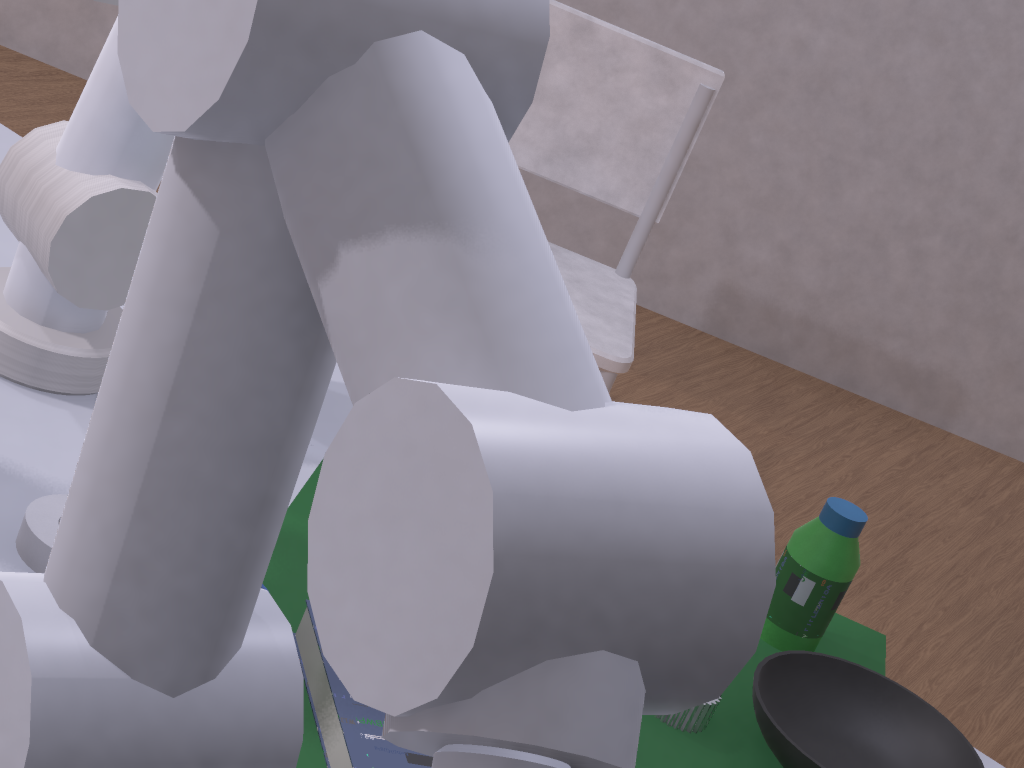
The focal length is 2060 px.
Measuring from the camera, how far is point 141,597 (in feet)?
2.566

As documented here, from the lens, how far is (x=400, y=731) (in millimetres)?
661

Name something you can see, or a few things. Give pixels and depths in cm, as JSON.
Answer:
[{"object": "bottle", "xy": [814, 576], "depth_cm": 137.4}]

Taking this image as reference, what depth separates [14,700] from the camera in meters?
0.778

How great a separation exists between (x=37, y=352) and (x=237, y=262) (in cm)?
59.3

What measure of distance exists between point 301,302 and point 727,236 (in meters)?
4.118

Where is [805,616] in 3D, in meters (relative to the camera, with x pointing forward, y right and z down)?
(1.385, 0.198, 0.157)

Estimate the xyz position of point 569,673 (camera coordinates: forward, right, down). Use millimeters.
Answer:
(651, 18, 92)

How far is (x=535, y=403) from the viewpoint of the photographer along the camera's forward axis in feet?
2.206

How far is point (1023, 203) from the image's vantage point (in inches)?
186.42

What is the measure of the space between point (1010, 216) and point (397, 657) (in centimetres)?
428.5

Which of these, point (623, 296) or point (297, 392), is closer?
point (297, 392)

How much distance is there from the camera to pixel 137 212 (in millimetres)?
1284

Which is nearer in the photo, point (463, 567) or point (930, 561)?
point (463, 567)

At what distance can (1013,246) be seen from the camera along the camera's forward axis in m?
4.775

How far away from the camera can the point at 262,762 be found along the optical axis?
32.55 inches

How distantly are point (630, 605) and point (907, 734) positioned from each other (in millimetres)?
708

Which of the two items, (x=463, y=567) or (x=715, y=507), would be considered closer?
(x=463, y=567)
